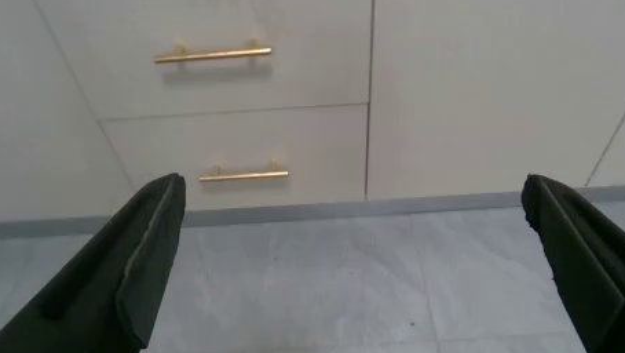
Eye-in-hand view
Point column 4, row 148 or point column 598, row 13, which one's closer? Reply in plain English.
Point column 598, row 13 sits closer.

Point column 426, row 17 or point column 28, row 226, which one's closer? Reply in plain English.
Point column 426, row 17 sits closer.

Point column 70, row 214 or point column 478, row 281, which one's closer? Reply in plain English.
Point column 478, row 281 sits closer.

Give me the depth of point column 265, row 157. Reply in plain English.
It's 827 mm away.

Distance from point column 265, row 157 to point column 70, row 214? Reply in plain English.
About 439 mm.

